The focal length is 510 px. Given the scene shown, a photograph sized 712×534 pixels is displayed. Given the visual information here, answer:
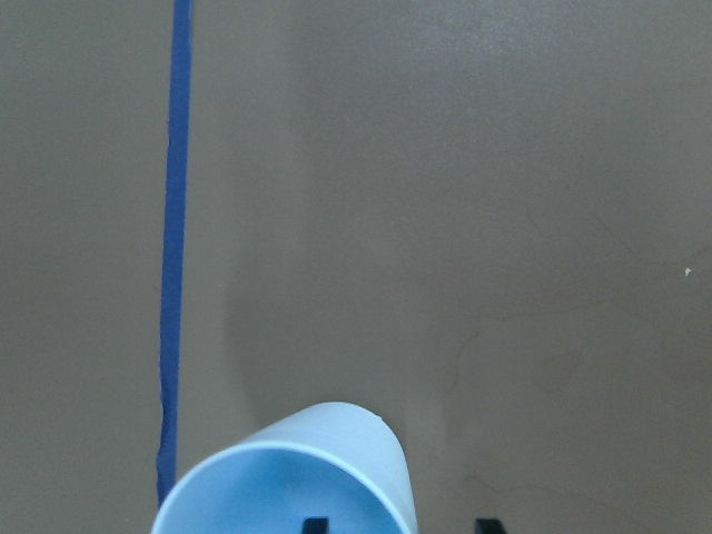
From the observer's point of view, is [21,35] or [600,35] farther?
[21,35]

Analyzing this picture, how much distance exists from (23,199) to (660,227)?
0.926 feet

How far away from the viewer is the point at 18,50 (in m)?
0.247

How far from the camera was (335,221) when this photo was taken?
22.1cm

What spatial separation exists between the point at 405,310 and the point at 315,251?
4.6cm

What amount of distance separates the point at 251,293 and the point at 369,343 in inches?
2.23

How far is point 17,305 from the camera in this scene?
24.6cm

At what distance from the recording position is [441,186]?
0.214 m

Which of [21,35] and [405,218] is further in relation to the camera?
[21,35]

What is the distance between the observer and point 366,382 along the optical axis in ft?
0.715

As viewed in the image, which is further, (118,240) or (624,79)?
(118,240)

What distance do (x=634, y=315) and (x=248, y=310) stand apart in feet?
0.522

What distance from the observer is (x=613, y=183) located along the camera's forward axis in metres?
0.203

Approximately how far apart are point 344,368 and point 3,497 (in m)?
0.181

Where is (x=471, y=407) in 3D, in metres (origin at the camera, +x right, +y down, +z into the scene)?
(0.047, 0.059, 0.211)

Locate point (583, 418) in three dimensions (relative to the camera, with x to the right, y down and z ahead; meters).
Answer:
(0.090, 0.061, 0.204)

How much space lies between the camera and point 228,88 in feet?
0.752

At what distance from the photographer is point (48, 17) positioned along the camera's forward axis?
24.4cm

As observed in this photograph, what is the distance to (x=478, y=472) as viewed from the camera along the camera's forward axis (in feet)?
0.689

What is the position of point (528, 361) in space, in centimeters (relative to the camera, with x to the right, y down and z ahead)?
(7.0, 3.9, 20.7)

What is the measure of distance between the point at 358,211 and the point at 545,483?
134 mm
